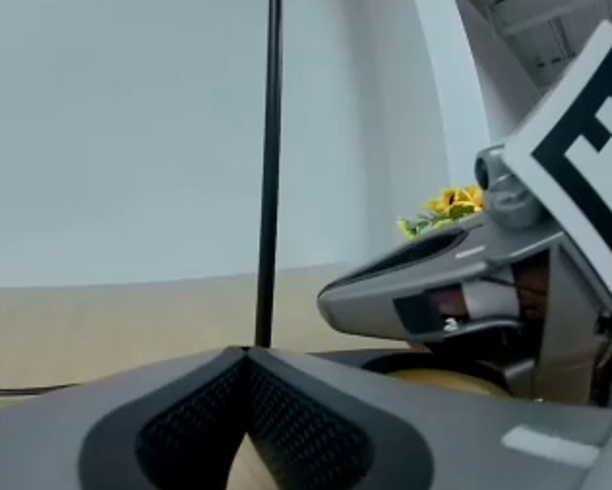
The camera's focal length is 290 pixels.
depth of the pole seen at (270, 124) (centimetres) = 18.7
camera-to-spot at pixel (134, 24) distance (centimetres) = 51.4
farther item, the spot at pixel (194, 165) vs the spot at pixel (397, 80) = spot at pixel (397, 80)
